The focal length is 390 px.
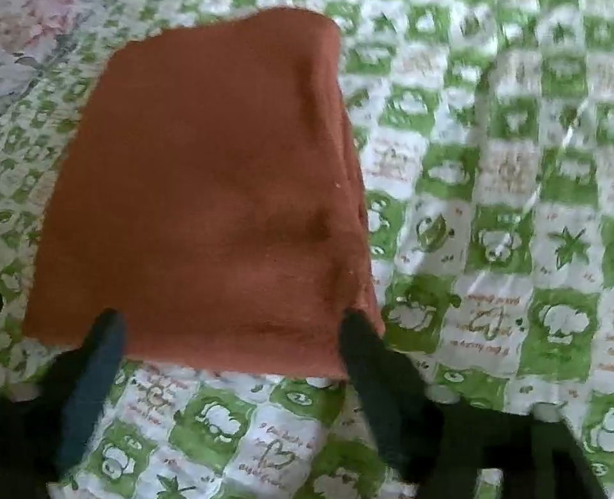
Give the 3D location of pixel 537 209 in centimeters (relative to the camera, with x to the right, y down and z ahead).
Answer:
(13.3, -1.9, 19.6)

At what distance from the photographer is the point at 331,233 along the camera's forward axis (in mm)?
189

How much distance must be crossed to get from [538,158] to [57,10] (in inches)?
25.46

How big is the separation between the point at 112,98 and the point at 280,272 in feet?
0.757

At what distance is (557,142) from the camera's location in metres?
0.210

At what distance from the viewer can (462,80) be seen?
0.265m

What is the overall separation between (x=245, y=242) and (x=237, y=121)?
0.083 metres

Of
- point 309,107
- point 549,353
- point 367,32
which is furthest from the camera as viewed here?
point 367,32

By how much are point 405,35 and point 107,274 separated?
29.4 cm

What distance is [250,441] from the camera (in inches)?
7.56

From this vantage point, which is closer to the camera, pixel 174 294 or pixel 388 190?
pixel 174 294

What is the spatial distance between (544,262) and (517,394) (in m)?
0.068

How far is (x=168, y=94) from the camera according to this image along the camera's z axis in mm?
269

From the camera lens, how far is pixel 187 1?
0.388m

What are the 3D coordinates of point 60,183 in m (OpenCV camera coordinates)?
(-0.187, -0.049, 0.256)

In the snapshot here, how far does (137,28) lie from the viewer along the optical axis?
41.8 centimetres

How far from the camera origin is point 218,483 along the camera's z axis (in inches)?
7.13

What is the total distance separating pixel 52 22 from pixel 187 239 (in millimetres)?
516

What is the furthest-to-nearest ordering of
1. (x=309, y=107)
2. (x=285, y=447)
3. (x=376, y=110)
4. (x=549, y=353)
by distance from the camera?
(x=376, y=110), (x=309, y=107), (x=285, y=447), (x=549, y=353)

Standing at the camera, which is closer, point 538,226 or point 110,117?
point 538,226

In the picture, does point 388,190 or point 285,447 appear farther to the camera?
point 388,190

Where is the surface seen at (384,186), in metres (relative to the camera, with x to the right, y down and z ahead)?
(0.050, -0.038, 0.245)

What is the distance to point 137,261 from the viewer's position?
215 millimetres
